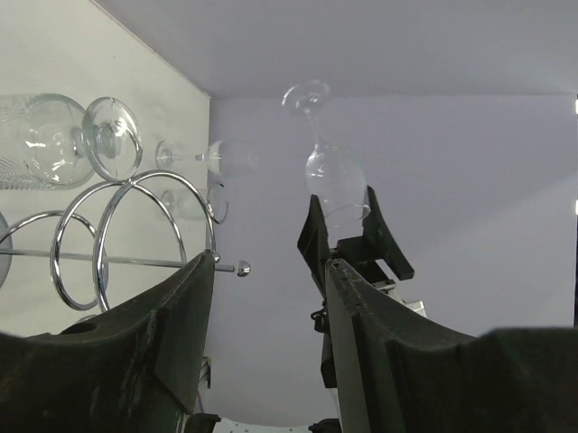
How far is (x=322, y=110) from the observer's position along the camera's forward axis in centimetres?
95.5

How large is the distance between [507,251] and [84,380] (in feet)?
3.209

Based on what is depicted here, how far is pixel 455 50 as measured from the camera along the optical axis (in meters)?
0.668

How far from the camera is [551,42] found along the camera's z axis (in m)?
0.624

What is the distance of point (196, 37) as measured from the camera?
0.651 meters

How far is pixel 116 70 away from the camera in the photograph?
1.927 feet

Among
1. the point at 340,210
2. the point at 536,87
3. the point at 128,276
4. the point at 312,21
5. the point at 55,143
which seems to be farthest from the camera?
the point at 536,87

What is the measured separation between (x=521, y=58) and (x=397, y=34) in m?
0.271

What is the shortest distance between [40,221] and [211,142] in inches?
23.84

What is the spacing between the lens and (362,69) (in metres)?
0.770

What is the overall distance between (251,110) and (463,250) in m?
0.672

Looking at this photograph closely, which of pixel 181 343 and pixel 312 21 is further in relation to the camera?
pixel 312 21

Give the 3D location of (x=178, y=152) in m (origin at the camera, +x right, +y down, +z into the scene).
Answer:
(-0.261, -0.159, 0.814)

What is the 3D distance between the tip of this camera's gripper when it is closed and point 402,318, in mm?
75

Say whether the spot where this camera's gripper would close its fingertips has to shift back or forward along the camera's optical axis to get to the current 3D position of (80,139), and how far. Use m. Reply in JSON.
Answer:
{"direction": "forward", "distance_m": 0.097}

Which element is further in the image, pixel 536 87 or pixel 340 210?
pixel 536 87

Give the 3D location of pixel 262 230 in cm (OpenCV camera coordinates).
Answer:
(-8.1, 2.7, 99.0)

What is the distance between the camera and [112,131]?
0.241 meters

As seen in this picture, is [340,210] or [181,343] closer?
[181,343]

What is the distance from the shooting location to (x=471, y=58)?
69.3 centimetres

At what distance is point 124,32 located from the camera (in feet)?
1.976

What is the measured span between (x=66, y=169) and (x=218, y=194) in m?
0.746

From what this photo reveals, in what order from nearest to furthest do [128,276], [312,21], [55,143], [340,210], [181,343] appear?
[181,343] < [55,143] < [340,210] < [312,21] < [128,276]

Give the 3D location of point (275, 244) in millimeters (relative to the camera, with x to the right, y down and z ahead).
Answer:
(-43, 67, 985)

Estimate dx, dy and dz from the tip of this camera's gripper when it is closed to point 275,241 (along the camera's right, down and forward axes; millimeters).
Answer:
(-37, 38, 836)

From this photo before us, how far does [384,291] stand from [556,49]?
0.592 m

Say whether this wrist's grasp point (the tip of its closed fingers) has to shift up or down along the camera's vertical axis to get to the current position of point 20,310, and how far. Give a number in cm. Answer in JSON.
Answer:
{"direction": "down", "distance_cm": 9.1}
